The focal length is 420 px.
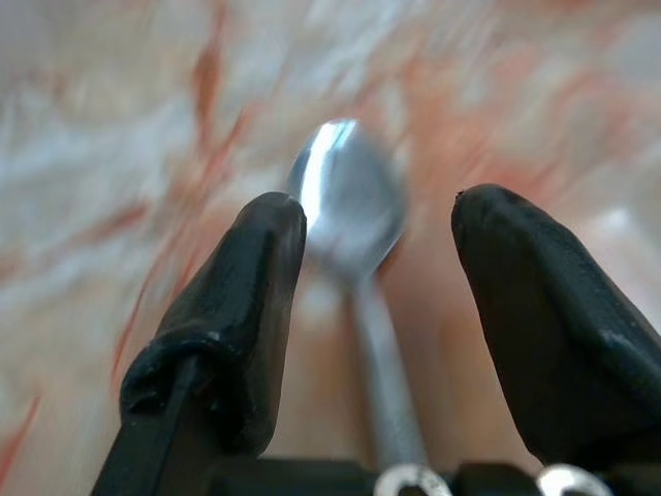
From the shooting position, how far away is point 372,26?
9.90 inches

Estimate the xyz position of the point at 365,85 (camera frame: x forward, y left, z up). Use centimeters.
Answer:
(21.2, -1.9, 8.0)

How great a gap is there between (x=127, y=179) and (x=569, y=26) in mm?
238

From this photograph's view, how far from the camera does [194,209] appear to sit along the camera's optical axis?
0.173m

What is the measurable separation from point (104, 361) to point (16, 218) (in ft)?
0.334

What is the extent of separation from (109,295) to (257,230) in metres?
0.104

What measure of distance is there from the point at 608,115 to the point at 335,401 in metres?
0.159

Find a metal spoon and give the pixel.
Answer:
[347,195]

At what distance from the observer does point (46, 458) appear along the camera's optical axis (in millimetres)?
114

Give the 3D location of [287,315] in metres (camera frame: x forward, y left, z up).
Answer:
(0.087, 0.008, -0.015)

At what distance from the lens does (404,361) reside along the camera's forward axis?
0.113 metres

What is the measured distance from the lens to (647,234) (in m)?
0.129

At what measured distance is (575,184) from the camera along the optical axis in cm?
14.8

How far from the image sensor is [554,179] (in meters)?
0.151

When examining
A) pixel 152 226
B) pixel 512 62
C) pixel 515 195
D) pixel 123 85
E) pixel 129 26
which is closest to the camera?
pixel 515 195

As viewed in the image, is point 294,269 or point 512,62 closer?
point 294,269

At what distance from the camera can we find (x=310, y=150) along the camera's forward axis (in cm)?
14.3

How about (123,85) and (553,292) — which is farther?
(123,85)
